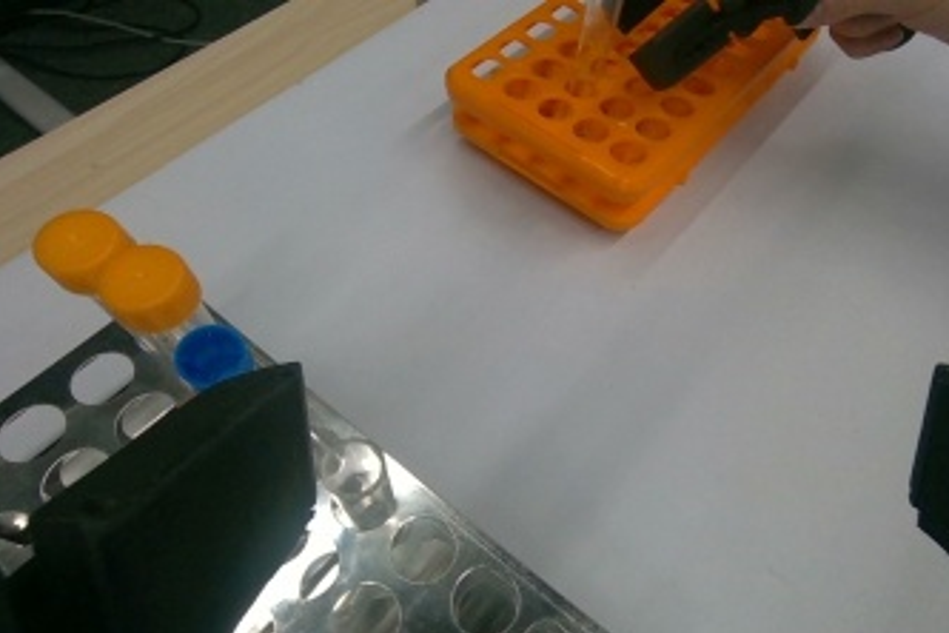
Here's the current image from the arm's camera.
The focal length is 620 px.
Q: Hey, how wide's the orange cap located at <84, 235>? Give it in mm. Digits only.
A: 20
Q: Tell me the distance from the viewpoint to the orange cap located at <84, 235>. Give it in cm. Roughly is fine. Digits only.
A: 16
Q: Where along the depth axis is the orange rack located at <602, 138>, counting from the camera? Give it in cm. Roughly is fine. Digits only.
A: 31
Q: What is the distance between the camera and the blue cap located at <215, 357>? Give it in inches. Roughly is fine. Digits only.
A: 6
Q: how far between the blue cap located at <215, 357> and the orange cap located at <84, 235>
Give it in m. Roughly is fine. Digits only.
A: 0.05
